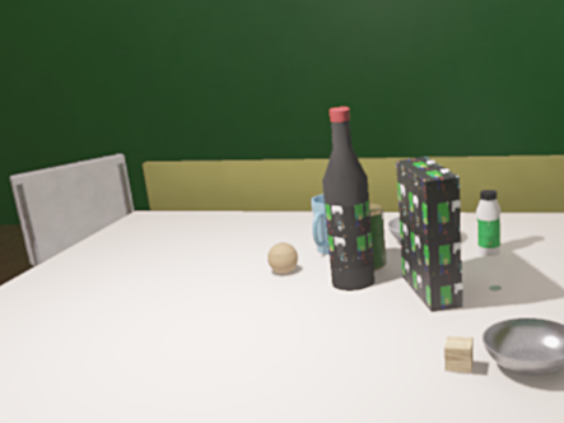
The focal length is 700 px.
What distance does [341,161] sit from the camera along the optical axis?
1129 millimetres

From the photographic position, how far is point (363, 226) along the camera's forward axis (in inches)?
45.29

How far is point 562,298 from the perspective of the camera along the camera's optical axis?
1.056 meters

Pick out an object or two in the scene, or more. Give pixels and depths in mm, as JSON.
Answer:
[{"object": "ball", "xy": [283, 258], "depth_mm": 1258}, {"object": "bowl", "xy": [531, 344], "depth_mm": 919}, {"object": "box", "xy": [430, 232], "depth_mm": 1026}, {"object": "bottle", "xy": [488, 224], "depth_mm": 1243}]

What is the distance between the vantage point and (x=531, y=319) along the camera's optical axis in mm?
931

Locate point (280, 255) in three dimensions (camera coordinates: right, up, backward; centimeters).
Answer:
(-0.1, -7.9, -125.9)

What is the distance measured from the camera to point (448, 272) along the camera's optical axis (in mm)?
1048

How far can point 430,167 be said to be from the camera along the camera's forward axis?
1078 millimetres

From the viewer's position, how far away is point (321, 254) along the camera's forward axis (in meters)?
1.368

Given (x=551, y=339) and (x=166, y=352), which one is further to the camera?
(x=166, y=352)

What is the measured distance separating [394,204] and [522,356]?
795mm

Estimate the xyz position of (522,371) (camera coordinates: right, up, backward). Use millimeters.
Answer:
(297, -197, -839)

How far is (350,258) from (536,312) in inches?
12.21

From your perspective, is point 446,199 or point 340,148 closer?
point 446,199

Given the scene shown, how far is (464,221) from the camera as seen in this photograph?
1.468 meters

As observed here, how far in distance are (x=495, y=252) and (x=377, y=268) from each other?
0.223 metres

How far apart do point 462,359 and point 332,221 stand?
35.6cm
